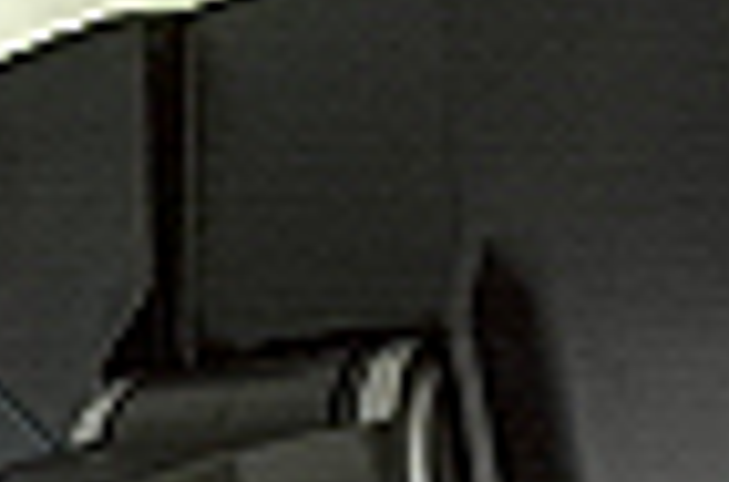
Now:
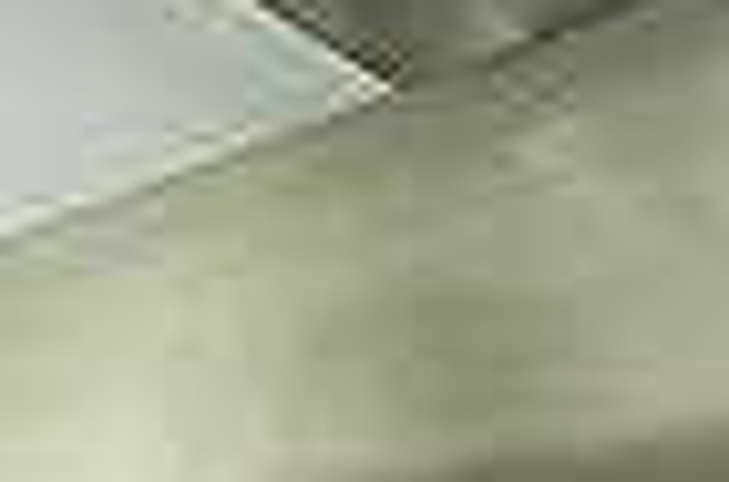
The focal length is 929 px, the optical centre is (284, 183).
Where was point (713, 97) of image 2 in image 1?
out of view
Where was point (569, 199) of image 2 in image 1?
out of view
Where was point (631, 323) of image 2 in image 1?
out of view
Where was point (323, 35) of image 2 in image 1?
out of view
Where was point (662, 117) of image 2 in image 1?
out of view
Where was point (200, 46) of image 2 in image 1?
out of view
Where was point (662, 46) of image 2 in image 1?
out of view
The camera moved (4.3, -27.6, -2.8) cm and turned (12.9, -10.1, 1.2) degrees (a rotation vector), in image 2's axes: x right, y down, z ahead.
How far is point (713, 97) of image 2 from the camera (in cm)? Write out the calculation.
Same point in image 1: out of view, so can't triangulate
Depth ≈ 80.6 cm
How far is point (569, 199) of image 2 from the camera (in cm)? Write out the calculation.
Same point in image 1: out of view, so can't triangulate
Depth ≈ 86.1 cm
